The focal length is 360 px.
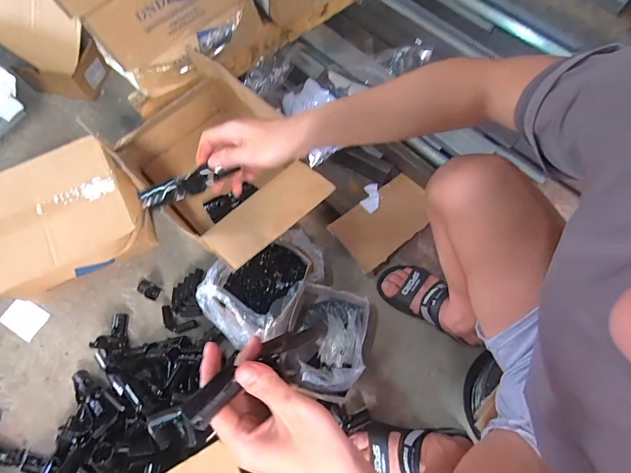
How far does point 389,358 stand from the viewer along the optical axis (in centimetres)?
79.8

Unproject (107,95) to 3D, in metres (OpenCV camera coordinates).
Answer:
(-0.597, -0.405, 1.037)

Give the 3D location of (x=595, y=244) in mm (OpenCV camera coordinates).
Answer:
(220, 6, 284)

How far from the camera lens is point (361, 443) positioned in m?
0.69

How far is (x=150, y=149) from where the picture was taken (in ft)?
2.98

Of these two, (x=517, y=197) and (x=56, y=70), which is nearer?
(x=517, y=197)

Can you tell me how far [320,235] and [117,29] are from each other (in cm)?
57.3

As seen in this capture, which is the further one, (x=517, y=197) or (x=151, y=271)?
(x=151, y=271)

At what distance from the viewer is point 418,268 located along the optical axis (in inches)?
32.46

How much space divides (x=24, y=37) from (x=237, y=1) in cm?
61.3

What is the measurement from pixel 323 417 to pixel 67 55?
3.675 ft

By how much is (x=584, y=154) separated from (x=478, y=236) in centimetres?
16.3

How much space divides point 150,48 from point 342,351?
733mm

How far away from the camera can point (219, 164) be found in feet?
1.50

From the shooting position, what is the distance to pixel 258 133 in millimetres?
427

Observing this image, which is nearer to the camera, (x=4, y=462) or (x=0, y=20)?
(x=4, y=462)

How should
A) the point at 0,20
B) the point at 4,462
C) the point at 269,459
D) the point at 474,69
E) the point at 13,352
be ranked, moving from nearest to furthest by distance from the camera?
the point at 269,459 < the point at 474,69 < the point at 4,462 < the point at 13,352 < the point at 0,20

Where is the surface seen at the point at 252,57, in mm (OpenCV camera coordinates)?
(-162, -461, 925)

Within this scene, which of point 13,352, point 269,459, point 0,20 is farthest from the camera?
point 0,20

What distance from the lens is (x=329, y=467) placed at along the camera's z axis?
10.39 inches

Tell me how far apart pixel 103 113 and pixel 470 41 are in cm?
105.2

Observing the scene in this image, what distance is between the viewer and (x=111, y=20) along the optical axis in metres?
0.62

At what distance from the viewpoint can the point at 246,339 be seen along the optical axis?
709 mm
